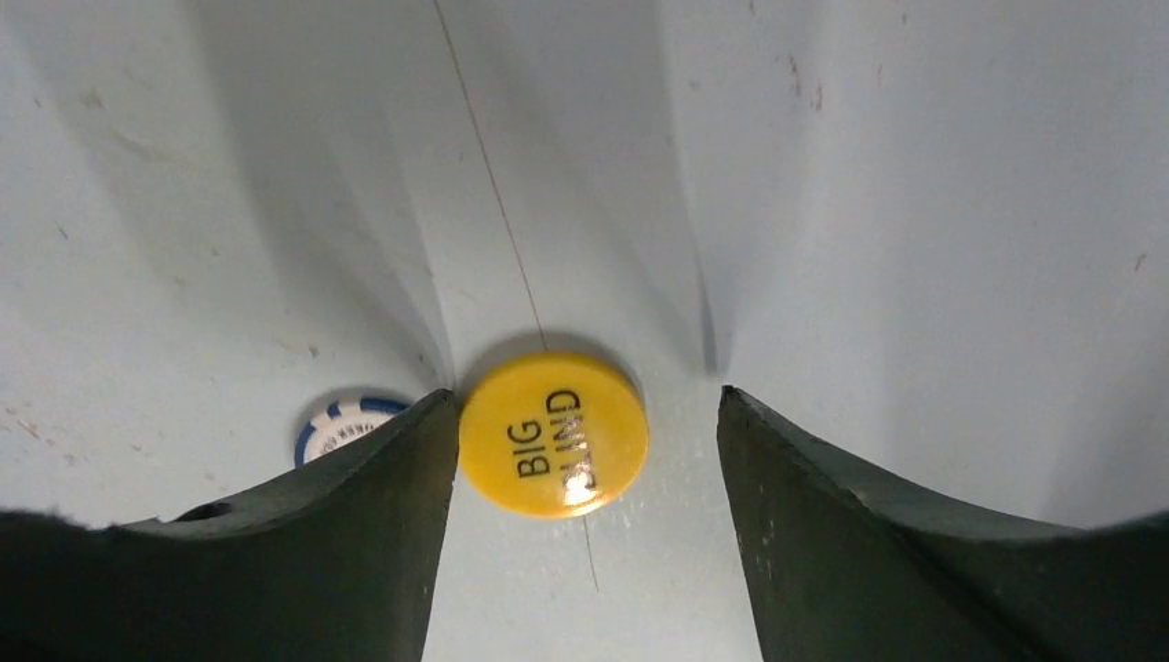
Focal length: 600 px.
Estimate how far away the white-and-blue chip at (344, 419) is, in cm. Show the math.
Real size ≈ 2.8 cm
Opposite edges: (296, 444), (391, 397)
Size in the image = sqrt((391 - 296)^2 + (444 - 397)^2) = 106 px
Distance = focal length * real size / size in the image = 600 * 2.8 / 106 = 15.8 cm
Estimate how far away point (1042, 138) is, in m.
0.133
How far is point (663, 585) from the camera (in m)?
0.188
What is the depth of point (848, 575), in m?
0.071
